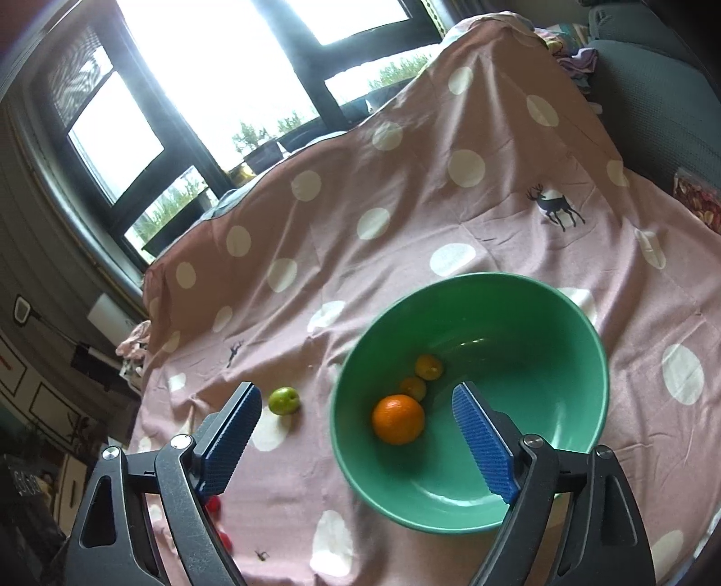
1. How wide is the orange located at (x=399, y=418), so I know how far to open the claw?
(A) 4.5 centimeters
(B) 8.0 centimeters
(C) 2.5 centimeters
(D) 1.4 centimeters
A
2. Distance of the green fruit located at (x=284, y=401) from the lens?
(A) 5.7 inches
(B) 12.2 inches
B
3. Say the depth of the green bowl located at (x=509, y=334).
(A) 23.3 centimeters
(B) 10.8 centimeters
A
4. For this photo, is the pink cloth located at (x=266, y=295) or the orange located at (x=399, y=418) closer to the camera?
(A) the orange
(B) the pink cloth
A
